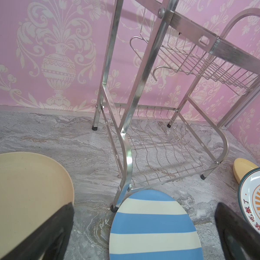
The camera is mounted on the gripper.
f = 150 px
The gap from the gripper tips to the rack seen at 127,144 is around 16.2 cm.
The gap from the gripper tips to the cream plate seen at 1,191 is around 30.5 cm.
